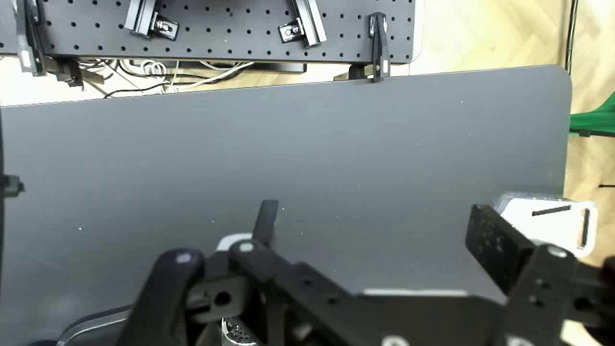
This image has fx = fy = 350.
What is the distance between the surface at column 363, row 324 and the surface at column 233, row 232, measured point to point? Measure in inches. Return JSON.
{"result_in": 22.0}
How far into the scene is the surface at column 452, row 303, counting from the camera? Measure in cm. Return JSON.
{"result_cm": 9.4}
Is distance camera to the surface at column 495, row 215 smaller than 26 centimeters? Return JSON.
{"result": true}
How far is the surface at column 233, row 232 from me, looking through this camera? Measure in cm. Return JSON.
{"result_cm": 60.9}
